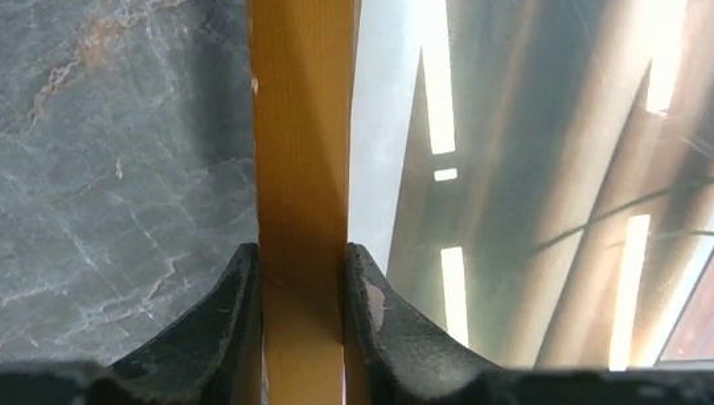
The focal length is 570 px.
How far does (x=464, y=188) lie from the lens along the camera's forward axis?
0.18 meters

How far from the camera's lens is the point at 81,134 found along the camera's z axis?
0.496ft

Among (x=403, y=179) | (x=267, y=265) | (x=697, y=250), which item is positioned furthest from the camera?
(x=697, y=250)

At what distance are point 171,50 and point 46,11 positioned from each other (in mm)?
31

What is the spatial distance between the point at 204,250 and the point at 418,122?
77 millimetres

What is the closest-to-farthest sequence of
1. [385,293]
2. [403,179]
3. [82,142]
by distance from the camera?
[385,293] → [82,142] → [403,179]

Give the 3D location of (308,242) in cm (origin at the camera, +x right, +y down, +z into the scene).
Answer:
(-1.1, 0.9, 13.1)

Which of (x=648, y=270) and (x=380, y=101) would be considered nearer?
(x=380, y=101)

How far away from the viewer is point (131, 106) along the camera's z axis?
0.489 feet

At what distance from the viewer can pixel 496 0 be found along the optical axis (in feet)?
0.48

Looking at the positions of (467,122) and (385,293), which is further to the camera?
(467,122)

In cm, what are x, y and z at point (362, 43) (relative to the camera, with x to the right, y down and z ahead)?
(0.1, -4.1, 14.7)

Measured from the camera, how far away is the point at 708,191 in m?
0.19

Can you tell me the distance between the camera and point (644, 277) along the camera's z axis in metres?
0.21

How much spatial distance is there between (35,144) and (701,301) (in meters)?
0.23

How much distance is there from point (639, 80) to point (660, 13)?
0.02m

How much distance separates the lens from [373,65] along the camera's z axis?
151 mm

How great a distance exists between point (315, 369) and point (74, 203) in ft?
0.28

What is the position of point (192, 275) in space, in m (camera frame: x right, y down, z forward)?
(-0.054, 0.024, 0.183)

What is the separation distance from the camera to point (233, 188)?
168mm

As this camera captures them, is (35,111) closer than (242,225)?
Yes

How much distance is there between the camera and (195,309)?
0.10m

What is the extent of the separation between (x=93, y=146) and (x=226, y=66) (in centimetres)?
4.4
